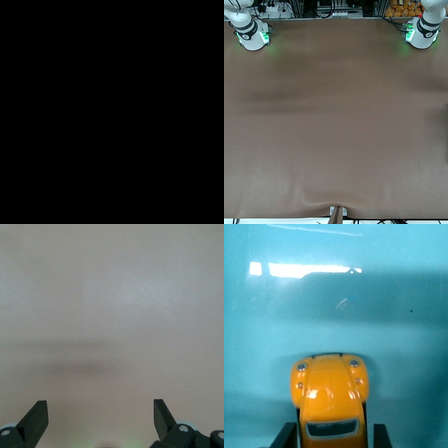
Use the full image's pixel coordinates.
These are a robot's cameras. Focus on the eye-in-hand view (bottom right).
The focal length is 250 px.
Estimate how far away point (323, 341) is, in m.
0.167
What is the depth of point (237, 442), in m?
0.187
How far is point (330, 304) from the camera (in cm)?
16.0
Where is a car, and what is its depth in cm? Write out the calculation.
Location: (330, 427)
Edge pixels: (299, 429), (366, 427)
Apparent size = √((366 - 299)² + (429 - 427)²) = 67 px
True size ≈ 3.7 cm
Depth = focal length · true size / apparent size = 250 · 3.7 / 67 = 13.8 cm
